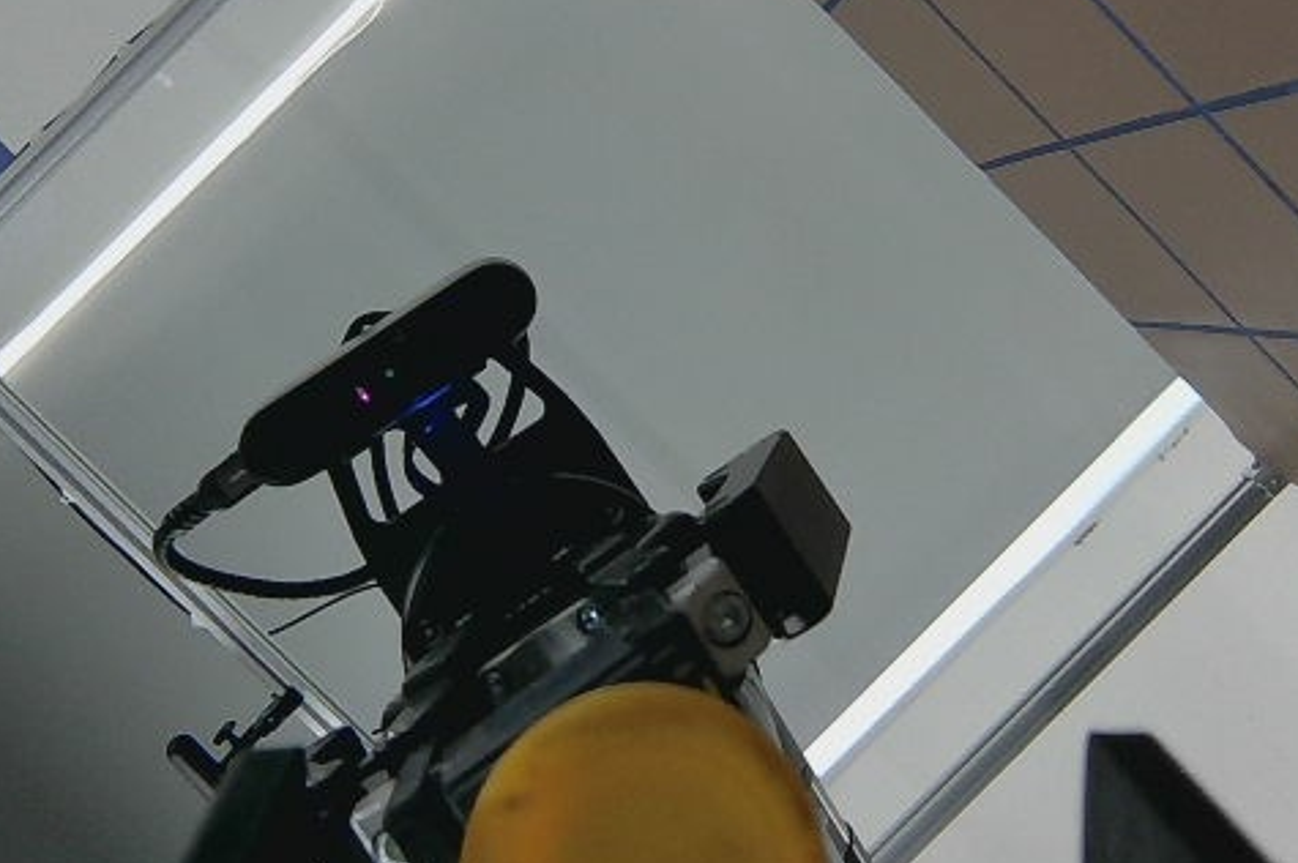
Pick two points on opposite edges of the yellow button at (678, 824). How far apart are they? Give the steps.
Actual size: about 3.6 cm
Endpoints: (468, 824), (815, 824)
Apparent size = 815 - 468 = 347 px
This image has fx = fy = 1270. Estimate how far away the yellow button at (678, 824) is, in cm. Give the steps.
Distance from the camera = focal length * actual size / apparent size = 1270 * 3.6 / 347 = 13.2 cm
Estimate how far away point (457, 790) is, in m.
0.194
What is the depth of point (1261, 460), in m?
1.405
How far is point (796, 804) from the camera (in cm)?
13.3
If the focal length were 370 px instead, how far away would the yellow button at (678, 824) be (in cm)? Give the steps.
Distance from the camera = focal length * actual size / apparent size = 370 * 3.6 / 347 = 3.8 cm
